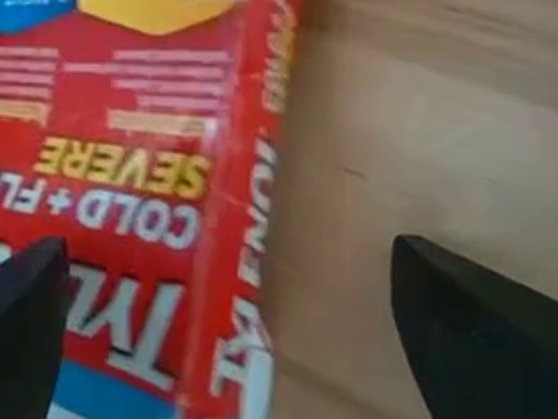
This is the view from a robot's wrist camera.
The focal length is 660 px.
For the spot at (522, 387) and the spot at (546, 202), whose distance to the camera is larger?
=> the spot at (546, 202)
Depth of the spot at (168, 162) from the viewer? A rough figure will do. Spell it out.
=> four inches
What distance separates the spot at (315, 232) from the camera? A rough figure will do. Spell it out.
=> five inches
How far off is the spot at (321, 311) from whoever took this picture? A rough figure will do. Spell it out.
=> five inches
What is the true 3D distance from the spot at (168, 162) to the spot at (522, 387)? A rough figure will do. Spell it out.
=> two inches
camera to the spot at (250, 371) distance pls
A rough figure will do. Spell it out.
=> four inches
From the viewpoint of this shot, is the spot at (458, 166) under 7.6 inches away?
=> yes
Find the real distance, not the image one, between the spot at (315, 232) and the spot at (250, 371). A rough figure will do. Spell it out.
=> one inch
